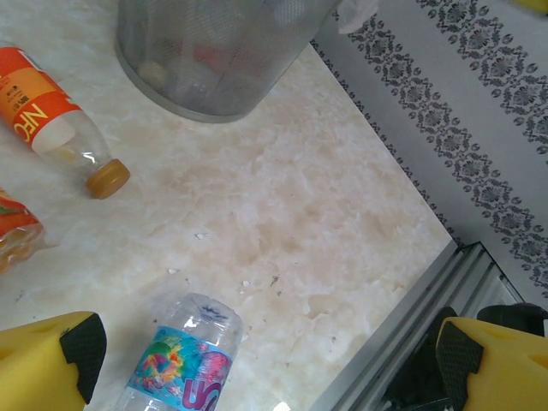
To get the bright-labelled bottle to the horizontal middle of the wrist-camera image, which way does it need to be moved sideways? Right
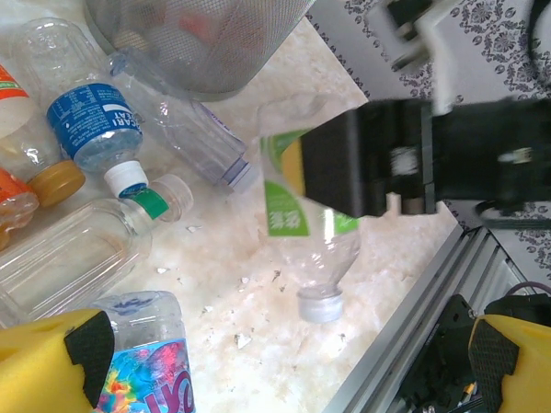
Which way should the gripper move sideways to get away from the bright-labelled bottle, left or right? Right
